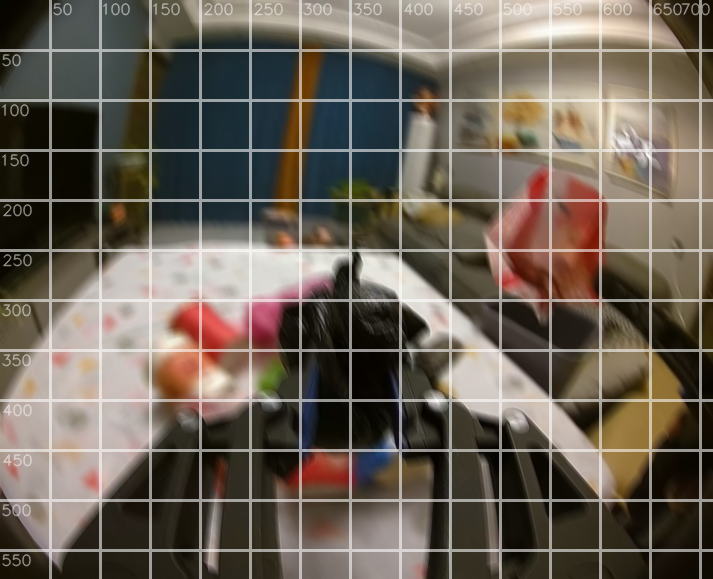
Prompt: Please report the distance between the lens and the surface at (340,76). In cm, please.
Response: The depth of the surface at (340,76) is 266 cm.

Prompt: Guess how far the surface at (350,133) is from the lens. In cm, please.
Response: In camera coordinates, the surface at (350,133) has a depth of 306 cm.

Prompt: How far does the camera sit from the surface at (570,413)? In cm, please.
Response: Seen from the camera, the surface at (570,413) lies at a depth of 49 cm.

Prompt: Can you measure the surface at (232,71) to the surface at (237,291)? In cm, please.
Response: Measured point to point, the surface at (232,71) and the surface at (237,291) are 331 cm apart.

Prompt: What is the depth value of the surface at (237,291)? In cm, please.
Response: The estimated depth of the surface at (237,291) from the camera is 46 cm.

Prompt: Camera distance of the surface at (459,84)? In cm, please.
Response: In this image, the depth of the surface at (459,84) is roughly 266 cm.

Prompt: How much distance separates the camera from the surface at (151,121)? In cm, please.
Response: From the viewpoint of this photo, the surface at (151,121) is 209 cm away.

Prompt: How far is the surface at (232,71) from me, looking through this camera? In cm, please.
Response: The surface at (232,71) sits 223 cm from the camera.

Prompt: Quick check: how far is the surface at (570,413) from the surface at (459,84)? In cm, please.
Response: A straight line from the surface at (570,413) to the surface at (459,84) would be 375 cm long.

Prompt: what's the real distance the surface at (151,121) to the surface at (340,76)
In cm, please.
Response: Measured in 3D, the distance from the surface at (151,121) to the surface at (340,76) is 238 cm.

